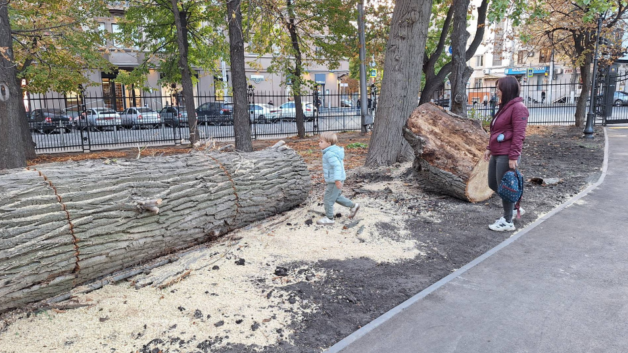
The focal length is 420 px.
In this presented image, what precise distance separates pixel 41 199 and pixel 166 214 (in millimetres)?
1130

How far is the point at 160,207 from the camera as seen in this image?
4223 millimetres

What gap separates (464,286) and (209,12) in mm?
14032

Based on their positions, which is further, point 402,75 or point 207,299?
point 402,75

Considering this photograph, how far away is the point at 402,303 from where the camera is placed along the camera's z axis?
11.4ft

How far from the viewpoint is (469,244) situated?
15.8 feet

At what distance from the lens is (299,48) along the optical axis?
665 inches

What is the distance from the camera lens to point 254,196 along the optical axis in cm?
530

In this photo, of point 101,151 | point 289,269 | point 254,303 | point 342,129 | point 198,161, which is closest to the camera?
point 254,303

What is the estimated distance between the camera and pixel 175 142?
1693 cm

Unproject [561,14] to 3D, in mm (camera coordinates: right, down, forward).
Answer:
(9172, -6002, 15650)

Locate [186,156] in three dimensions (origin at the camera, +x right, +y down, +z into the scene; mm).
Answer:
(-1573, -251, 5161)

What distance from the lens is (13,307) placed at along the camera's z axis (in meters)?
3.33

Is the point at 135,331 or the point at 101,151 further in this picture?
the point at 101,151

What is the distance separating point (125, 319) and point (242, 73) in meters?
8.32

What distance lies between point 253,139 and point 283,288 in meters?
14.6

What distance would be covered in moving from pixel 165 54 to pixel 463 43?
10808mm

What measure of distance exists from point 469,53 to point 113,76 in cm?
3035

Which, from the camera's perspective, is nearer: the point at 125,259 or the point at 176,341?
the point at 176,341

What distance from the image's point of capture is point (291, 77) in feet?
52.4

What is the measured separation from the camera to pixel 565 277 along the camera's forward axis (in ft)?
12.9

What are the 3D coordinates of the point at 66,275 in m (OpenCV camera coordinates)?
(-2.11, 0.84, 3.56)

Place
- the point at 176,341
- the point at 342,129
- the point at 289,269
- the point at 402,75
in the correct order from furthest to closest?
the point at 342,129, the point at 402,75, the point at 289,269, the point at 176,341
